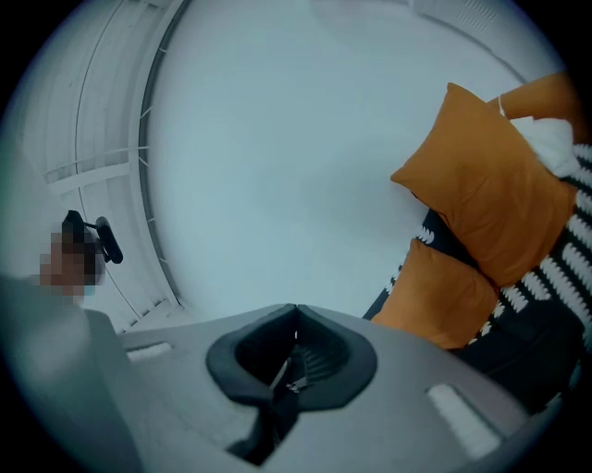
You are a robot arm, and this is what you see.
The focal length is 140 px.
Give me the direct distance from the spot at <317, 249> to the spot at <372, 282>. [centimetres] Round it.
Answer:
32cm.
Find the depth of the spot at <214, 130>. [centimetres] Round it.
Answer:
59cm.
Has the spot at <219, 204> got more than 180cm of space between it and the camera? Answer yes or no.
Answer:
No.
